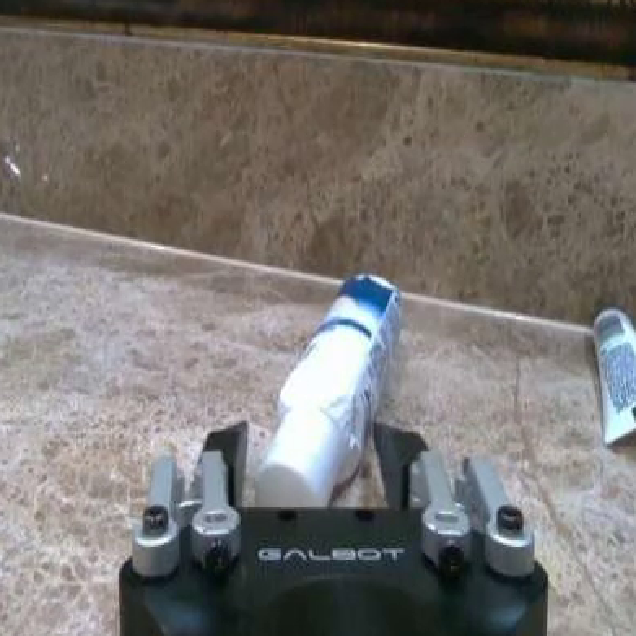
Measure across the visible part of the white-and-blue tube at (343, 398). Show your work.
Actual size ≈ 4.5 cm
Endpoints: (287, 379), (376, 410)
Size in pixels = √((376 - 287)² + (410 - 379)²) = 94 px
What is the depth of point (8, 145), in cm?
42.9
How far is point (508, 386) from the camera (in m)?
0.294
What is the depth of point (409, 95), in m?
0.343
